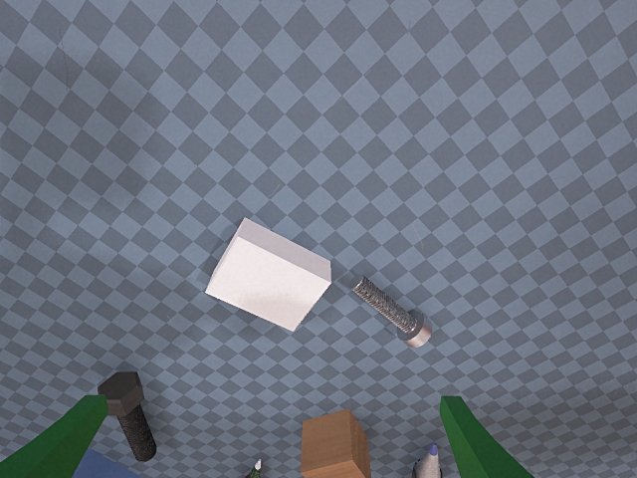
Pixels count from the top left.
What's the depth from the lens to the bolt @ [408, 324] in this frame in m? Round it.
Roughly 0.17 m from the viewpoint.

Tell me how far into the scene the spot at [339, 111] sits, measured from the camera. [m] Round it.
It's 0.13 m away.

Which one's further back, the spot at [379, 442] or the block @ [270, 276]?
That's the spot at [379, 442].

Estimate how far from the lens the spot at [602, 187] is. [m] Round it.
About 0.15 m.

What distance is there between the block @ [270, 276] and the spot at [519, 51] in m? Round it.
0.11 m

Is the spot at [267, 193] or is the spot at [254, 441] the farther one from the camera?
The spot at [254, 441].

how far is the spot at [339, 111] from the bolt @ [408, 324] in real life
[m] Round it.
roughly 0.09 m

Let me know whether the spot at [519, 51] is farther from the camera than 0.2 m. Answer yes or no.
no

